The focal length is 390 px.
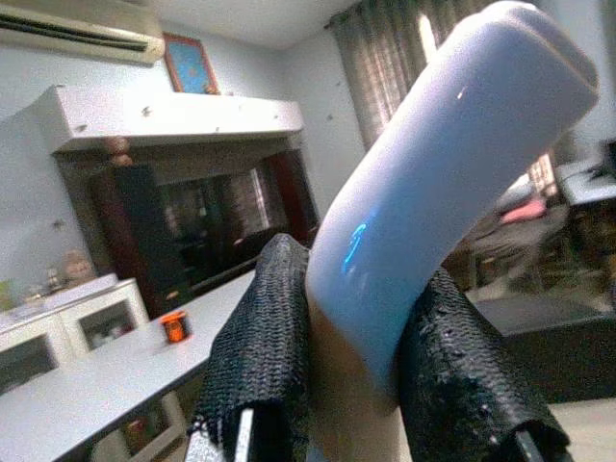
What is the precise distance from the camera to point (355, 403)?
7.3 cm

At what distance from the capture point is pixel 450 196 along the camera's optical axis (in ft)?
0.212

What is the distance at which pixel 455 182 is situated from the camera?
64mm

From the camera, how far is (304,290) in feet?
0.241

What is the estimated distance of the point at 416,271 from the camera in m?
0.066

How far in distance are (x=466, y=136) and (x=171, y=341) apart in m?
1.181

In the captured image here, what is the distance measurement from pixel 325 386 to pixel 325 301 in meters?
0.017

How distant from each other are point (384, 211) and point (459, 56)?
2.9cm

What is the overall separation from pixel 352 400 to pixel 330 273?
25mm

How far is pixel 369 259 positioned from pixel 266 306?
0.019m

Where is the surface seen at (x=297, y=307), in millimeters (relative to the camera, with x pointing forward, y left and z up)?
(68, 2, -14)

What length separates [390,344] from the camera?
0.069 m

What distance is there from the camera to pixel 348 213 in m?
0.069

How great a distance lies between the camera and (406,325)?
6.8cm

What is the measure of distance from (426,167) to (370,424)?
50 millimetres

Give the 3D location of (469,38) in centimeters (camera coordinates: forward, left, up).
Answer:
(6.5, -2.7, 3.2)

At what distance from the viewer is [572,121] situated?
0.067m

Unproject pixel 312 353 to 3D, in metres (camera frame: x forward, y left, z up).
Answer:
(0.072, 0.000, -0.023)
